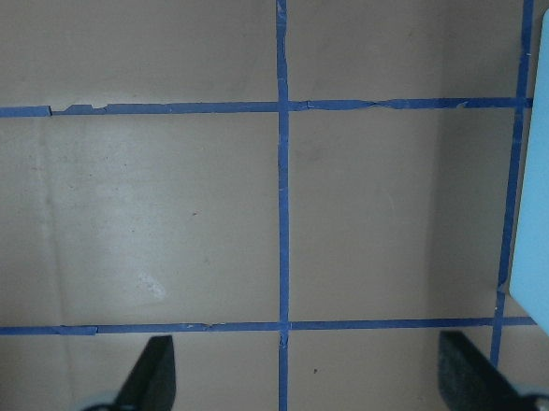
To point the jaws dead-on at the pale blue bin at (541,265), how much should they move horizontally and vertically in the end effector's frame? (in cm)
right by 24.6, down by 4.6

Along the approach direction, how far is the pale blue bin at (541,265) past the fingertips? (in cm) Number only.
25.4

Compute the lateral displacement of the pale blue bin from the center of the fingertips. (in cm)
right by 24.6

